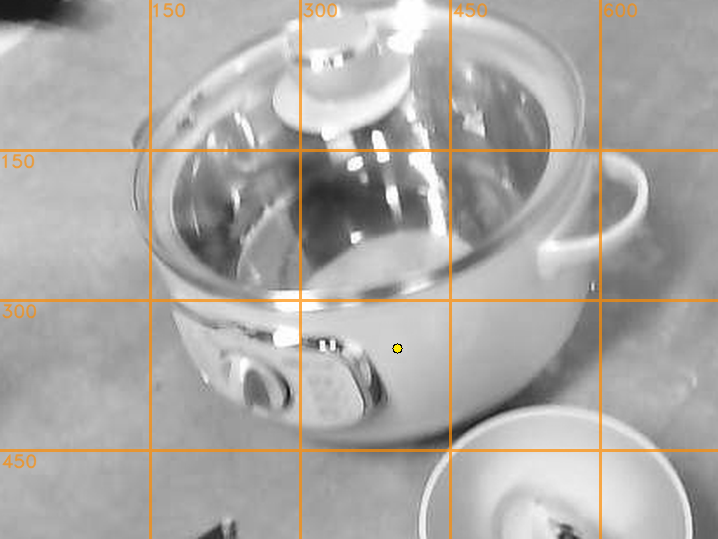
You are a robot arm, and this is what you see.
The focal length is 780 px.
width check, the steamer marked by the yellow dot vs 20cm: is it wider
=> yes
